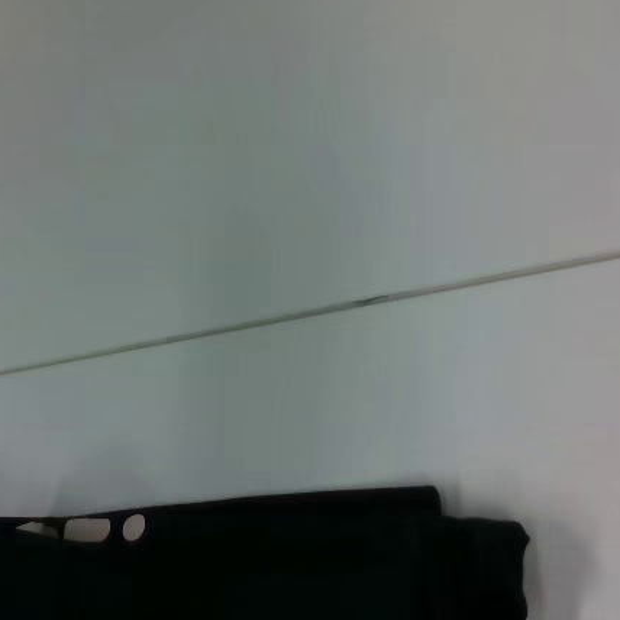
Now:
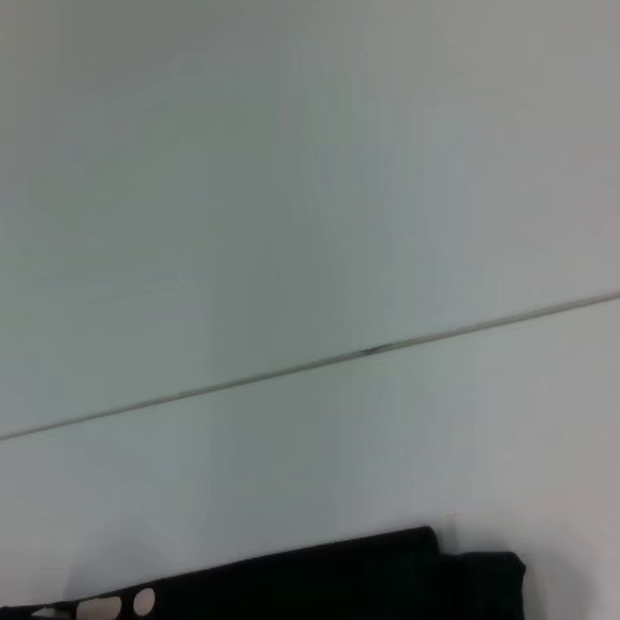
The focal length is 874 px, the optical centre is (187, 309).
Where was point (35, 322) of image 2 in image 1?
[17, 261]
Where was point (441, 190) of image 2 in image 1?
[444, 140]
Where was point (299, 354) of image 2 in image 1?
[290, 302]
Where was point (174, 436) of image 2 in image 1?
[158, 382]
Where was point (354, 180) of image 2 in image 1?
[355, 127]
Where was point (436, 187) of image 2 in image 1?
[440, 137]
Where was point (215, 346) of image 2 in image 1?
[203, 292]
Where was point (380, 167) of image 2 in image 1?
[382, 114]
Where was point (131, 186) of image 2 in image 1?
[121, 124]
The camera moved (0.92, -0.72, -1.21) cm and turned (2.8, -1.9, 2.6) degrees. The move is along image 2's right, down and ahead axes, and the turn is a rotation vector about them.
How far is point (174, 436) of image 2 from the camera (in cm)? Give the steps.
In image 1: (158, 382)
Lens distortion: small
Corrected for the turn = (158, 382) rotated by (-2.8, 1.9, -2.6) degrees = (191, 426)
Disparity in x = 191 - 174 = 17 px
Pixels from centre = 191 - 187 = 4 px
Depth = (focal length * move right - pixels from centre * move ahead) / disparity = (874 * 0.92 - 4 * (-1.21)) / 17 = (804.08 - (-4.84)) / 17 = 808.92 / 17 = 47.6 cm
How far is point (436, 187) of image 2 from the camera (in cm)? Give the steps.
In image 1: (440, 137)
Lens distortion: small
Corrected for the turn = (440, 137) rotated by (-2.8, 1.9, -2.6) degrees = (462, 168)
Disparity in x = 462 - 436 = 26 px
Pixels from centre = 462 - 187 = 275 px
Depth = (focal length * move right - pixels from centre * move ahead) / disparity = (874 * 0.92 - 275 * (-1.21)) / 26 = (804.08 - (-332.75)) / 26 = 1136.83 / 26 = 43.7 cm
